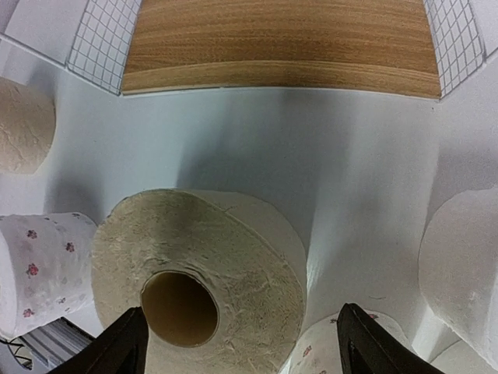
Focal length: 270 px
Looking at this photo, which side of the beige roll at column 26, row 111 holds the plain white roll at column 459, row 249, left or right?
right
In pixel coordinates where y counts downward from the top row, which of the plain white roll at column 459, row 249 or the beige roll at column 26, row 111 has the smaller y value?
the beige roll
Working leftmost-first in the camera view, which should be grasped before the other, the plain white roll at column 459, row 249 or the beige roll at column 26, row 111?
the beige roll
